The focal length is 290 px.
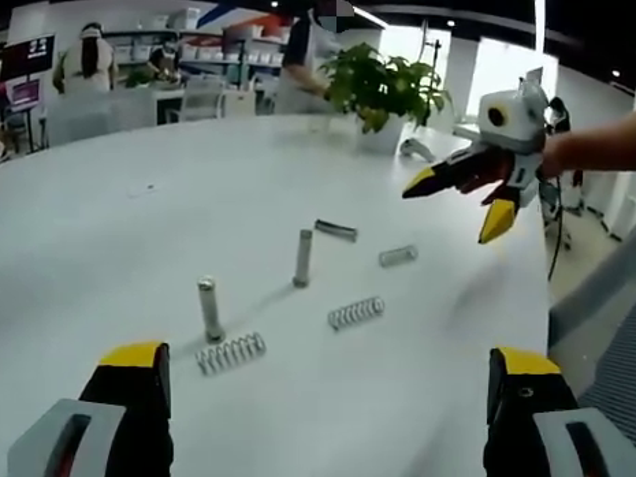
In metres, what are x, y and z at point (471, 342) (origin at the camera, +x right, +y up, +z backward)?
(0.137, -0.098, -0.225)

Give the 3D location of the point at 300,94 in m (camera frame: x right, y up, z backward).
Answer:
(-0.104, 0.759, -1.402)

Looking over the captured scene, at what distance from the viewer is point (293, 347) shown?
0.21 meters

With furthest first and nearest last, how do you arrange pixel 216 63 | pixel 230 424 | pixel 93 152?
pixel 216 63 → pixel 93 152 → pixel 230 424

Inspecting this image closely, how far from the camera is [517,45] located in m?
3.12

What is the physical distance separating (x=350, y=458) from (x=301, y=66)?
152.8 cm

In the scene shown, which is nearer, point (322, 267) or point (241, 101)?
point (322, 267)

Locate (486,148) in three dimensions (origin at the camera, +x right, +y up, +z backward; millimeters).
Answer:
(201, 106, -292)

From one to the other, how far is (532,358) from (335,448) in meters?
0.13

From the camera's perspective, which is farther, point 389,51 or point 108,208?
point 389,51

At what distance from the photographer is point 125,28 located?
2699 millimetres

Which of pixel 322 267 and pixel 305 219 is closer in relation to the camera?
pixel 322 267

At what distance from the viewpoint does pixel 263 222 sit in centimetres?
37.9

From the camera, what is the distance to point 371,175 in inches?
24.24

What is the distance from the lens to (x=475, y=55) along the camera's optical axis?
12.028 feet

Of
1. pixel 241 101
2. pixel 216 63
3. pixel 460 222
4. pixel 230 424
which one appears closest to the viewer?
pixel 230 424

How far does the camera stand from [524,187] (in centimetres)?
23.9

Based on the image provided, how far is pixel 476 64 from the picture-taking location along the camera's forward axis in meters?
3.72

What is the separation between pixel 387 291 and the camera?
28.4cm

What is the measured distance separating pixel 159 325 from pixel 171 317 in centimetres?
1.4

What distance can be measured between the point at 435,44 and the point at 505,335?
8.422 ft

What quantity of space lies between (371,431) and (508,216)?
20.5cm

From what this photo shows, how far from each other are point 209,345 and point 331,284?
0.13 metres
